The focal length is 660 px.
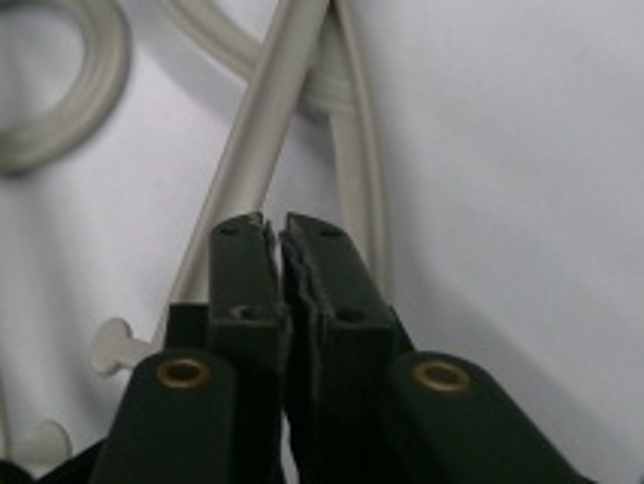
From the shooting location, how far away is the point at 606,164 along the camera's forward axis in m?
0.15

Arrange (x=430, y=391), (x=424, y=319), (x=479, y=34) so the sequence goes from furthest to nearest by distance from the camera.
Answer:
1. (x=479, y=34)
2. (x=424, y=319)
3. (x=430, y=391)

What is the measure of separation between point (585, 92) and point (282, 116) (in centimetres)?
6.9

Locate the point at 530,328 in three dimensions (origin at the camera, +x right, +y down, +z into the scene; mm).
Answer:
(40, 17, 139)

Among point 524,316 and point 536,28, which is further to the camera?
point 536,28

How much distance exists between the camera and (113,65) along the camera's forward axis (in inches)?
6.14

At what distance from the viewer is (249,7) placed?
0.539ft

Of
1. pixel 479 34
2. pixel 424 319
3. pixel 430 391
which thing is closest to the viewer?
pixel 430 391

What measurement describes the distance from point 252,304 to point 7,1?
138 millimetres

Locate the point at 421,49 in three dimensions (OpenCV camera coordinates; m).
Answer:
(0.023, -0.045, 0.159)

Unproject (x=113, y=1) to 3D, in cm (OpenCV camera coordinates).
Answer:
(-5.5, -6.3, 16.4)

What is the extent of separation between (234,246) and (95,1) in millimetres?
104

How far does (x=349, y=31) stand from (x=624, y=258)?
0.246 feet

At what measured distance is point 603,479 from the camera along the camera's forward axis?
13.1cm

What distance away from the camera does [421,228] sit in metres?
0.15

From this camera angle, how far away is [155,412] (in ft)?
0.21

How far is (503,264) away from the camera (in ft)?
0.47

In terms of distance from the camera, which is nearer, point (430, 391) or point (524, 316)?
point (430, 391)

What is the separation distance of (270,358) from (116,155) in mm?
94

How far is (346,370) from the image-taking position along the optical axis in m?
0.08

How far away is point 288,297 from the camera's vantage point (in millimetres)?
94

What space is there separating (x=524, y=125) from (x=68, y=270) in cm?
10.7
